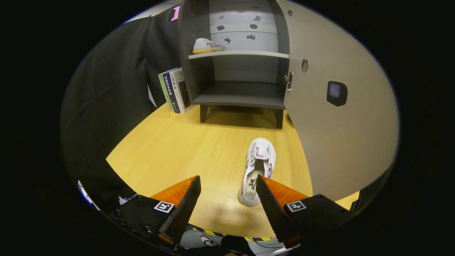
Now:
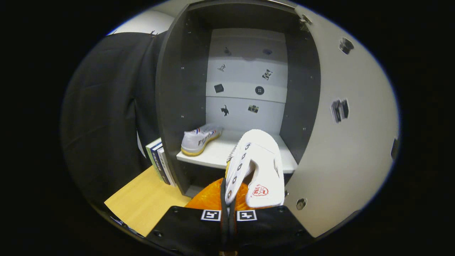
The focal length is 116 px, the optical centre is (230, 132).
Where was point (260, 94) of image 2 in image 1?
[255, 28]
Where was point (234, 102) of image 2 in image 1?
[234, 34]
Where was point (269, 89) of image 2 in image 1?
[262, 26]
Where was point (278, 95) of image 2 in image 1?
[269, 29]
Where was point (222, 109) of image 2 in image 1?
[225, 39]
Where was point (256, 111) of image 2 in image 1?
[253, 38]
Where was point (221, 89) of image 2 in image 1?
[223, 28]
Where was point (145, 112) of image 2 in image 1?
[154, 63]
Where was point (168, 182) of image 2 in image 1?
[178, 110]
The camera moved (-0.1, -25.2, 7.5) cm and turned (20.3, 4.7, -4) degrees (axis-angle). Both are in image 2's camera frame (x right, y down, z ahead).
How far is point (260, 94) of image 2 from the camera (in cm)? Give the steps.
In image 1: (255, 28)
Lens distortion: too large to triangulate
Depth ~ 44.3 cm
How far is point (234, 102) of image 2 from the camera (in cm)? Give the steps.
In image 1: (234, 34)
Lens distortion: too large to triangulate
Depth ~ 47.7 cm
